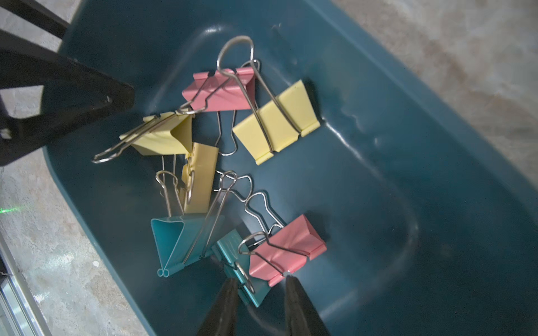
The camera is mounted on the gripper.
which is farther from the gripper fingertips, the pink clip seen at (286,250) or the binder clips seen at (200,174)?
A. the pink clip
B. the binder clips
B.
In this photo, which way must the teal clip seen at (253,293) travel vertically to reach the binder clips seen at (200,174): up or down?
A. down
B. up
B.
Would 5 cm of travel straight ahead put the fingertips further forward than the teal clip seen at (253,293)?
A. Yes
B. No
A.
